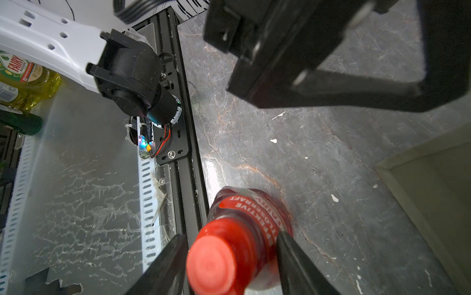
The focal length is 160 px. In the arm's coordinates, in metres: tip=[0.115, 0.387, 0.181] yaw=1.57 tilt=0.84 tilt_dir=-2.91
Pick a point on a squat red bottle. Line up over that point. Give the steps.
Squat red bottle: at (255, 211)
Spot straight below the gripper: (231, 240)
Error right in the picture: about 0.014 m
Error up in the picture: about 0.015 m
Picture right, in the arm's axes = (cos(yaw), sin(yaw)) = (cos(1.57), sin(1.57)) = (0.001, 1.000)
Picture up, in the arm's axes = (-sin(yaw), cos(yaw)) = (-1.000, 0.001)
Move = error right * picture right + error up * picture up = 0.014 * (0.001, 1.000) + 0.015 * (-1.000, 0.001) = (-0.015, 0.014) m
New position = tip + move = (0.115, 0.387) + (-0.015, 0.014) = (0.100, 0.401) m
Length of the move = sqrt((-0.015)^2 + 0.014^2) = 0.021 m
Already lined up (within 0.02 m)? 0.021 >= 0.02, so no
